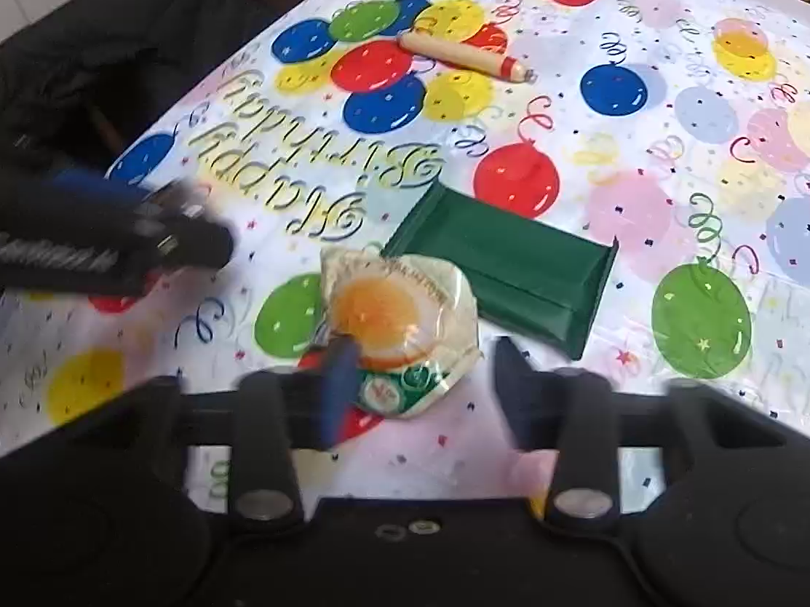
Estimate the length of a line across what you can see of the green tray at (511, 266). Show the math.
True span ≈ 8.9 cm
Edge pixels: (396, 230), (599, 305)
Span in the image = √((599 − 396)² + (305 − 230)²) = 216 px
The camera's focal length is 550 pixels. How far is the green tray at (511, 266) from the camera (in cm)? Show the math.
Depth = focal length × true span / span in the image = 550 × 8.9 / 216 = 22.7 cm
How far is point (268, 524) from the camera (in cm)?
5.3
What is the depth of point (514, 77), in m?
0.287
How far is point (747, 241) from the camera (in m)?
0.216
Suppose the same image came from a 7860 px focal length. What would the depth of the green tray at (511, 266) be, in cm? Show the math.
Depth = focal length × true span / span in the image = 7860 × 8.9 / 216 = 323.9 cm
